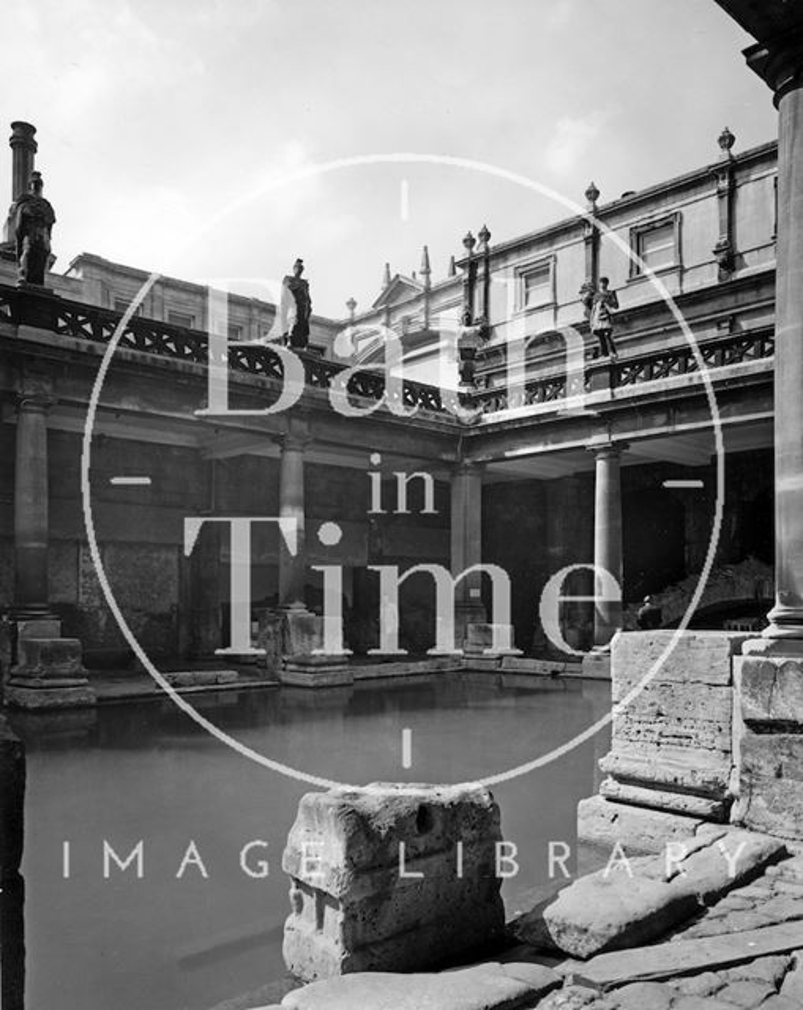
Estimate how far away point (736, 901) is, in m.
4.00
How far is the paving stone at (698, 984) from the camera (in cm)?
308.8
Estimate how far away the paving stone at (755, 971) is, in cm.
319.7
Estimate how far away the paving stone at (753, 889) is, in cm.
416.4
